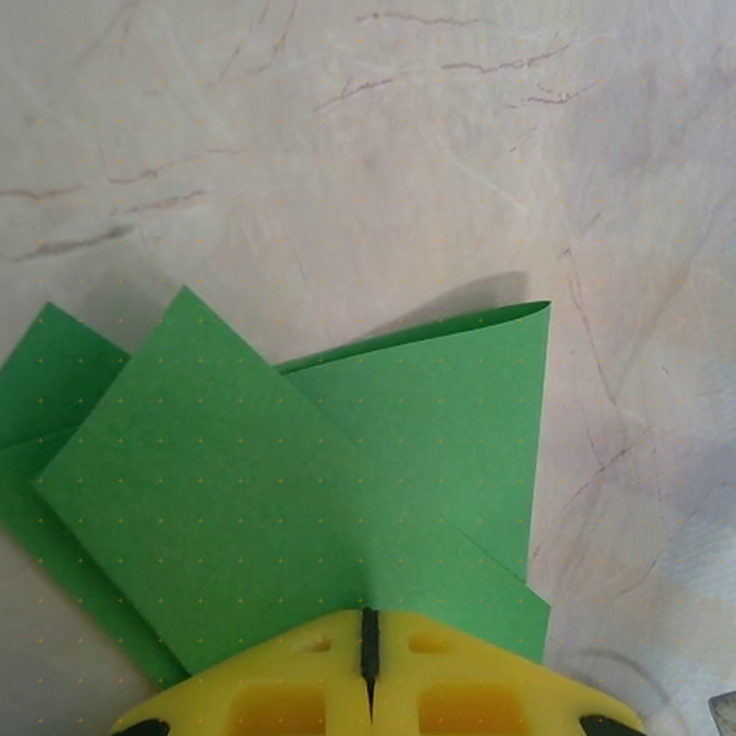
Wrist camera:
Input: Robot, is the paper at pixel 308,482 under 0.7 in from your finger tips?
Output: Nope.
